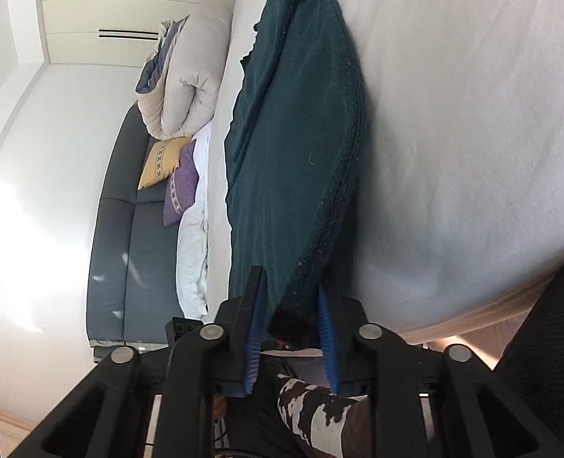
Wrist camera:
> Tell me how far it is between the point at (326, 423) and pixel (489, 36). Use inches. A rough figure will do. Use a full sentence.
In the real scene, the point at (326, 423) and pixel (489, 36) are separated by 14 inches, point to point.
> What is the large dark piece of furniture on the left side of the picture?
A dark sofa
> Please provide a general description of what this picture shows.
The picture shows a tilted indoor view from a gripper's camera, with dark gripper fingers at a dark green cloth lying on a pale surface and a dark sofa with cushions in the background.
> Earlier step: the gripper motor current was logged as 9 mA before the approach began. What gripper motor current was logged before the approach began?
The logged gripper motor current was 9 mA.
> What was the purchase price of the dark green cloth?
The purchase price of the cloth cannot be determined from the photo.
